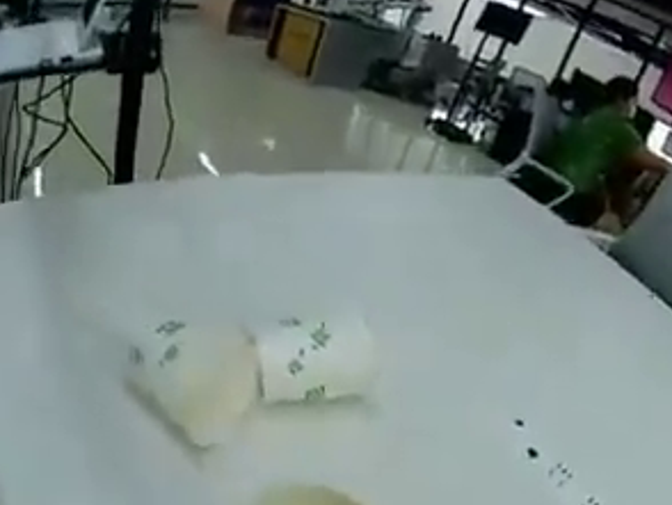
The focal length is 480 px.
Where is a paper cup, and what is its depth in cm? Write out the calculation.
Position in the image: (314, 357)
Endpoints: (259, 362), (374, 355)
Size in pixels = sqrt((374 - 259)^2 + (362 - 355)^2) = 115 px
Physical size ≈ 8.1 cm
Distance from the camera = focal length * physical size / size in pixels = 480 * 8.1 / 115 = 33.8 cm
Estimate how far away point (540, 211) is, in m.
0.953
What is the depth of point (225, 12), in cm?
456.0
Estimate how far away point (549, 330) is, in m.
0.574
